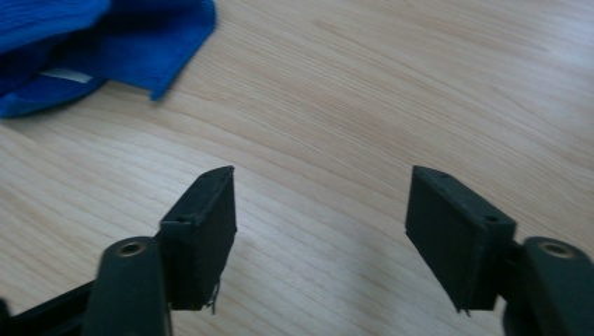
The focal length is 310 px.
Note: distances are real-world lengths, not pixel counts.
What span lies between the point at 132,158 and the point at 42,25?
0.075 metres

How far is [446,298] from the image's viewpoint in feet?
0.380

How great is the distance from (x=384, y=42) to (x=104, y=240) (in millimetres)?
186

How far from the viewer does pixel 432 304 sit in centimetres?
11.5

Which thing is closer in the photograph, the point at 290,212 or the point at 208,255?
the point at 208,255

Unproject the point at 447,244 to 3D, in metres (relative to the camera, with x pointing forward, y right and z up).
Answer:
(0.077, 0.038, -0.019)

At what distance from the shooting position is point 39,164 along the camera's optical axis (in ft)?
0.445

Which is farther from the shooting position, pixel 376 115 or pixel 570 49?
pixel 570 49

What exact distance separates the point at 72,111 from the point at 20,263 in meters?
0.076

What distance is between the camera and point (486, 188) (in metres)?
0.142

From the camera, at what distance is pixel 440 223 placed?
0.262 feet

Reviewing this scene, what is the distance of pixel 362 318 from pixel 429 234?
46 mm

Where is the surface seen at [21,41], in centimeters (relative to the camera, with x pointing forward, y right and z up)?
(13.8, -12.5, 5.8)

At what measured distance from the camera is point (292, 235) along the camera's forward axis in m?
0.125

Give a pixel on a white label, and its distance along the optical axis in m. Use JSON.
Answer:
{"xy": [66, 76], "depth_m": 0.160}

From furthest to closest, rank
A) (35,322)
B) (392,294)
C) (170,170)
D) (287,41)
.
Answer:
(287,41)
(170,170)
(392,294)
(35,322)

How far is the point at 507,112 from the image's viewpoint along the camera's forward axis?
168 mm

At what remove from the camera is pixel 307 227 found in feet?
0.419
